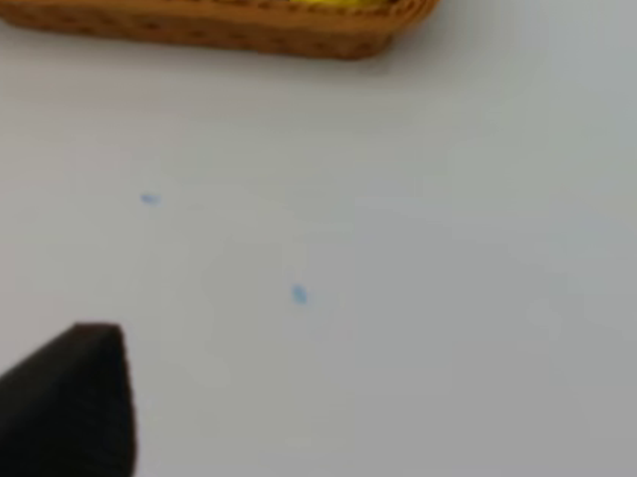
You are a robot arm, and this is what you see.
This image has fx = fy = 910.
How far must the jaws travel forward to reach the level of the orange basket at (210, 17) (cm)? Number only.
38
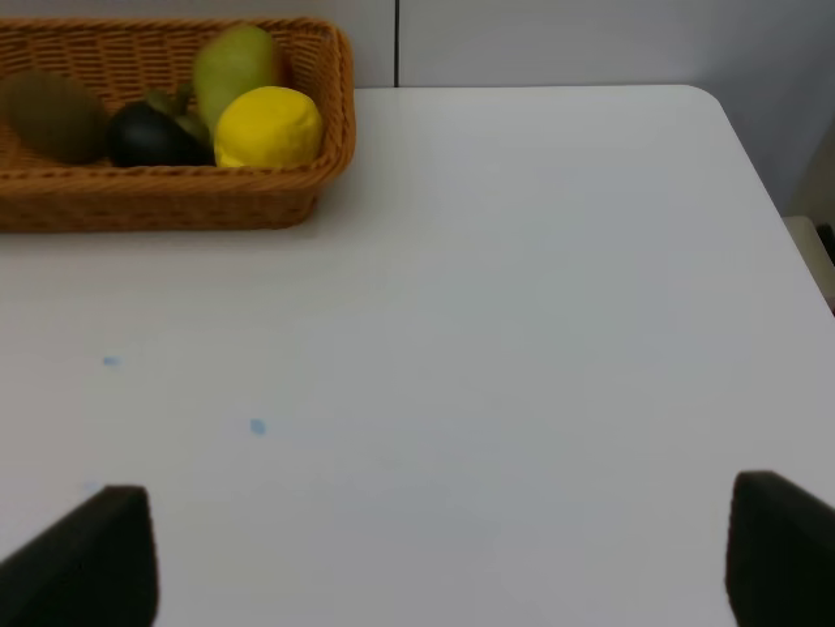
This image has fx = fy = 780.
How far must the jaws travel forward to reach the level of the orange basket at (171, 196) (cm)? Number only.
38
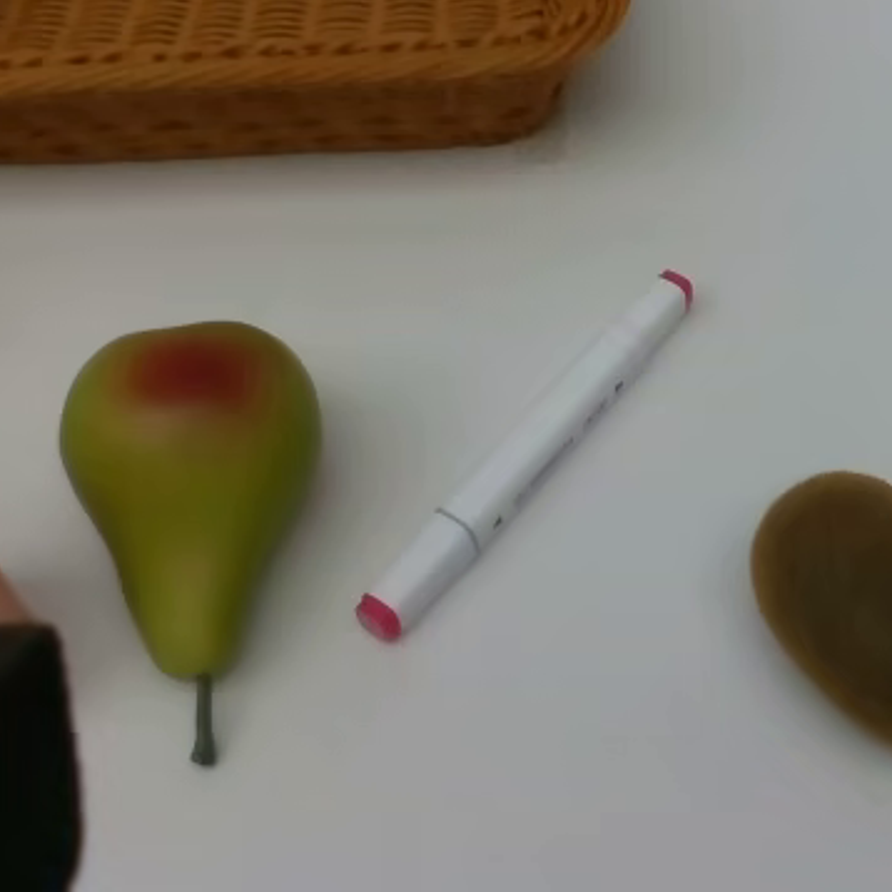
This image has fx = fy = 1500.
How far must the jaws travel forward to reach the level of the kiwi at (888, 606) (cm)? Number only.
22
